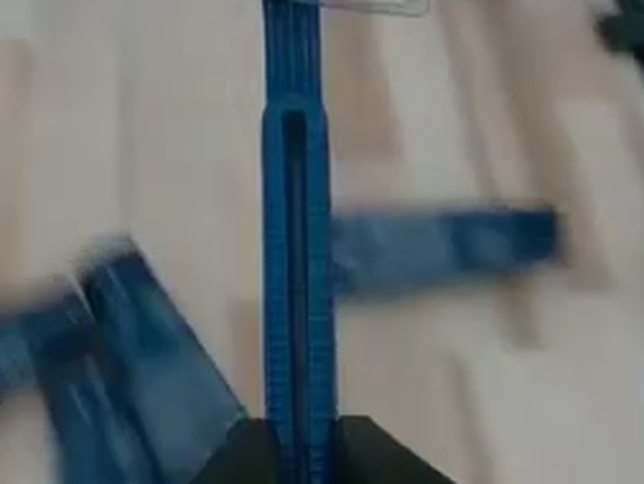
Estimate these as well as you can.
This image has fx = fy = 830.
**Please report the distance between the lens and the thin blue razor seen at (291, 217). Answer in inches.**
Close to 4.2 inches.

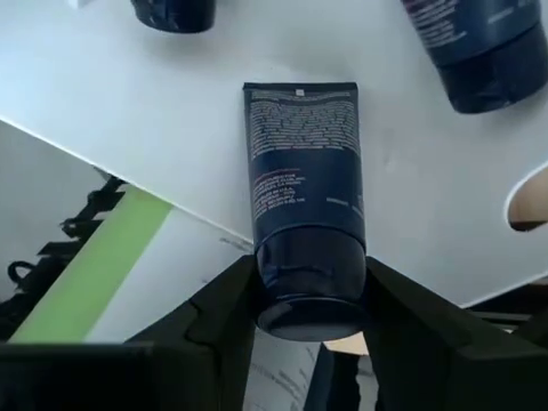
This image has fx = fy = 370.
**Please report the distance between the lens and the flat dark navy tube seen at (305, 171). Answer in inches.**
Close to 3.9 inches.

